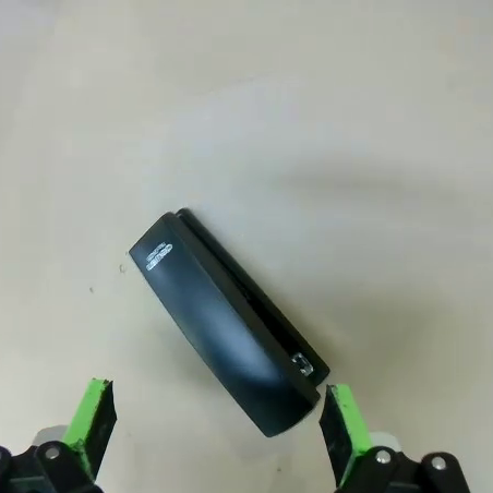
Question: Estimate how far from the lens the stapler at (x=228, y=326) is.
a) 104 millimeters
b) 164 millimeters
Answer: b

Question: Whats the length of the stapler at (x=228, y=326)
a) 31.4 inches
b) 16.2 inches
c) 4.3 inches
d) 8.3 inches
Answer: c

